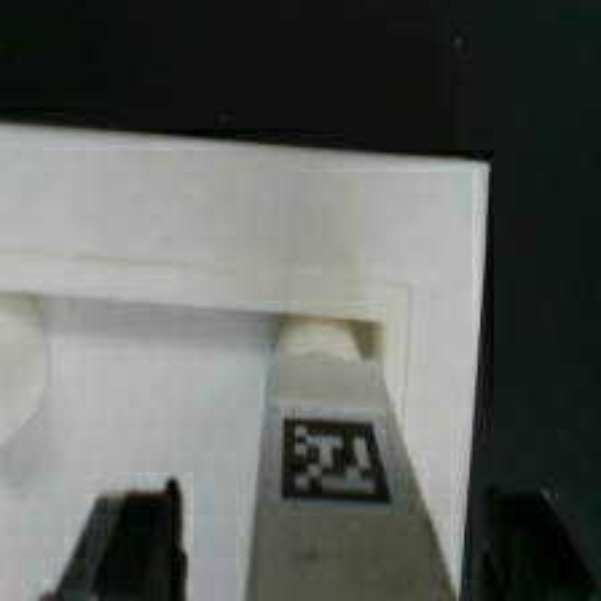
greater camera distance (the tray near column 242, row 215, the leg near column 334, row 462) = The tray.
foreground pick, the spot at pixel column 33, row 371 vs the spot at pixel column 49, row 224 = The spot at pixel column 49, row 224.
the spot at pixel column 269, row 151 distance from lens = 11.8cm.
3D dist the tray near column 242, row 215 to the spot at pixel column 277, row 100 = 3.5cm.
